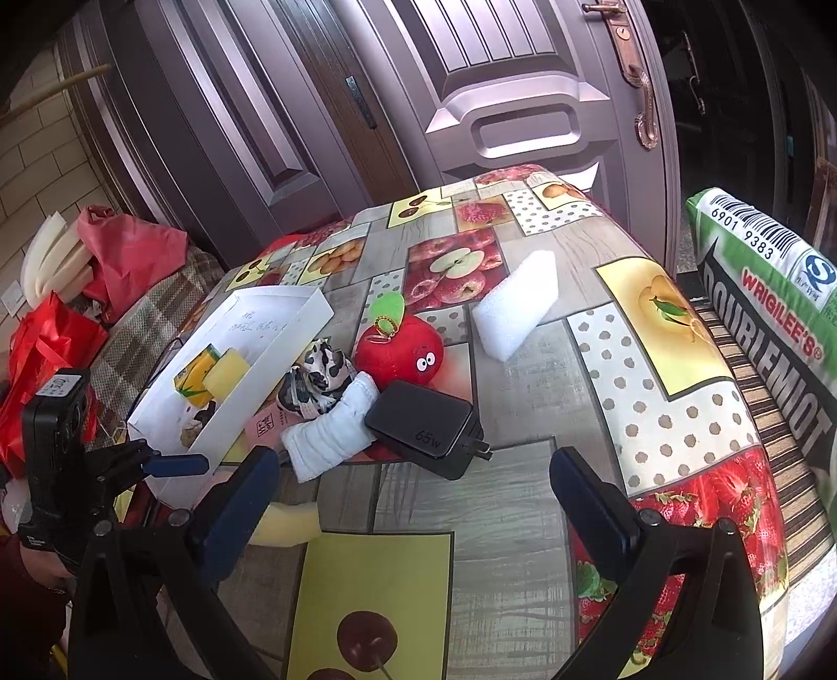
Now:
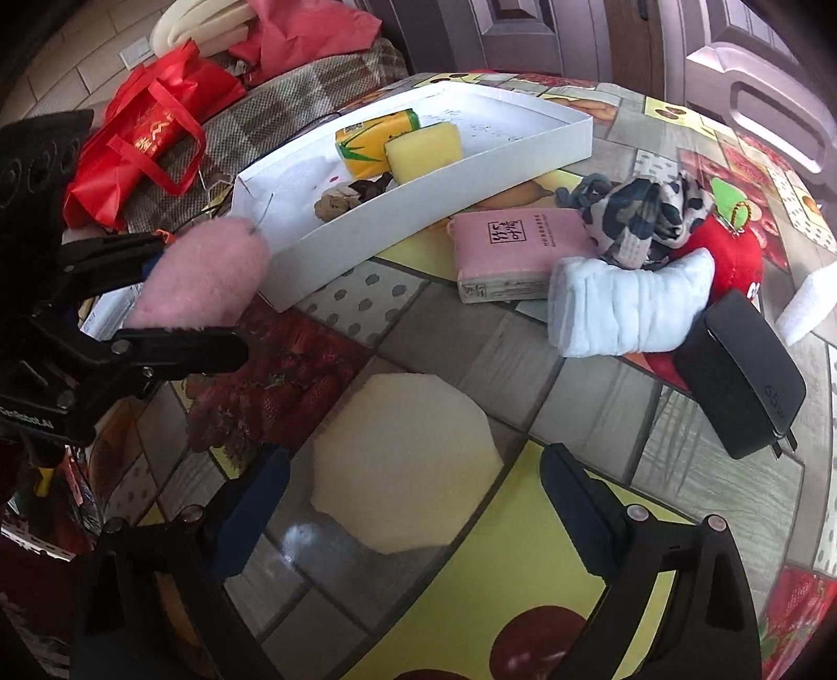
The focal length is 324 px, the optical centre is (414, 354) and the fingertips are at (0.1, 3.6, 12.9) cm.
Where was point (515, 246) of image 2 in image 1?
[268, 433]
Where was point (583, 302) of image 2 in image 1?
[295, 452]
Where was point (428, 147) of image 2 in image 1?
[226, 373]
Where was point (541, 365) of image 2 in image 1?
[309, 489]
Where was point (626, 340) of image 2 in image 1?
[330, 458]
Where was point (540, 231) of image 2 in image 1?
[280, 416]
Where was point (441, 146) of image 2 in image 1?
[233, 368]
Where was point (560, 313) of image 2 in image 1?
[292, 462]
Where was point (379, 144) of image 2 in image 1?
[200, 380]
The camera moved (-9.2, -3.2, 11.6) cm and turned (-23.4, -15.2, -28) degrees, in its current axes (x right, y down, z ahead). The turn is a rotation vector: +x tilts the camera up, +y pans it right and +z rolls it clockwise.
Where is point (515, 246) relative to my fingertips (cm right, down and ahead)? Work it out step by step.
In image 1: (268, 433)
Lens distortion: too large to triangulate
Depth: about 14.1 cm
Right of the camera: about 4.7 cm
Down from the camera: about -5.1 cm
Offset = (right, down, depth) - fingertips = (4.7, -5.1, 14.1) - (0.1, 3.6, 12.9) = (4.6, -8.7, 1.2) cm
Would closing now pinch that exact spot? no
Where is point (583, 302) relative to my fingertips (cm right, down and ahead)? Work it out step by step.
In image 1: (295, 452)
Lens distortion: too large to triangulate
Depth: about 11.0 cm
Right of the camera: about 6.4 cm
Down from the camera: about -2.0 cm
Offset = (right, down, depth) - fingertips = (6.4, -2.0, 11.0) - (0.1, 3.6, 12.9) = (6.3, -5.6, -1.9) cm
Would closing now pinch that exact spot? no
